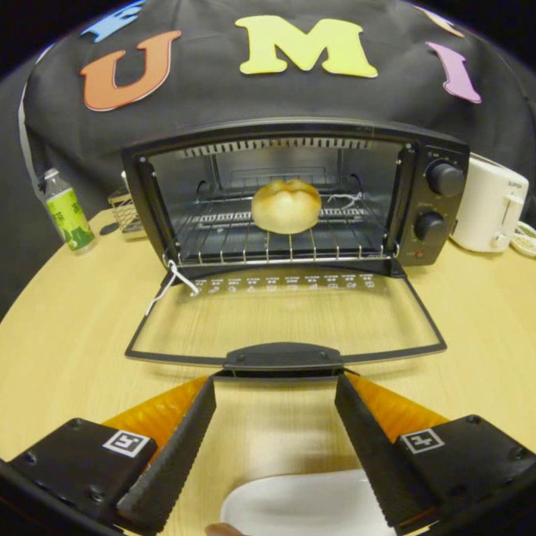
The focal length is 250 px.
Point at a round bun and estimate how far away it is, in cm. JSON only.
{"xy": [287, 200], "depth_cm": 21.2}
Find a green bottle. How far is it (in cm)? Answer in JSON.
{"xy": [67, 225], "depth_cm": 30.5}
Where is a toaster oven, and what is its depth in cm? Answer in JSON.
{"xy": [383, 169], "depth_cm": 21.5}
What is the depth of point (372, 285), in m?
0.258
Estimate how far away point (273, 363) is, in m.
0.152
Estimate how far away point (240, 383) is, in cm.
18.1
